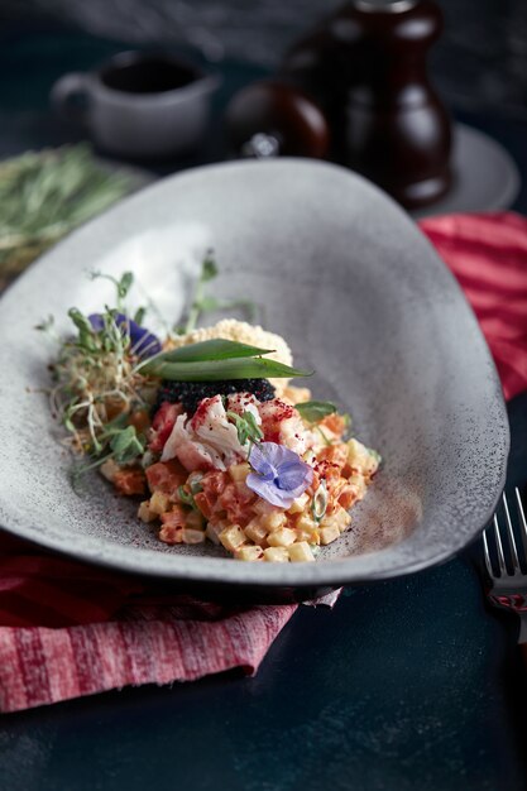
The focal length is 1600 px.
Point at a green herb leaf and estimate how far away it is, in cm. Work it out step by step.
Location: (223, 369)
Opposite edges: (142, 369), (312, 372)
Apparent size = sqrt((312 - 142)^2 + (372 - 369)^2) = 170 px
Real size ≈ 7.1 cm
Depth = focal length * real size / apparent size = 1600 * 7.1 / 170 = 66.8 cm
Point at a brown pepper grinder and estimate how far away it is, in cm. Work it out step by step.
Location: (276, 123)
Opposite edges: (226, 113), (329, 133)
Apparent size = sqrt((329 - 226)^2 + (133 - 113)^2) = 105 px
Real size ≈ 5.8 cm
Depth = focal length * real size / apparent size = 1600 * 5.8 / 105 = 88.4 cm
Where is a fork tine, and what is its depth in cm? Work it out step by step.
Location: (511, 536)
Opposite edges: (503, 493), (517, 570)
Apparent size = sqrt((517 - 503)^2 + (570 - 493)^2) = 78 px
Real size ≈ 3.1 cm
Depth = focal length * real size / apparent size = 1600 * 3.1 / 78 = 63.6 cm
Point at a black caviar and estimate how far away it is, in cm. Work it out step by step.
Location: (209, 391)
Opposite edges: (157, 396), (272, 387)
Apparent size = sqrt((272 - 157)^2 + (396 - 387)^2) = 115 px
Real size ≈ 4.8 cm
Depth = focal length * real size / apparent size = 1600 * 4.8 / 115 = 66.8 cm
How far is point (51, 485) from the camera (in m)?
0.650
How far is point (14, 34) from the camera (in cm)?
120.0
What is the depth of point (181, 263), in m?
0.795
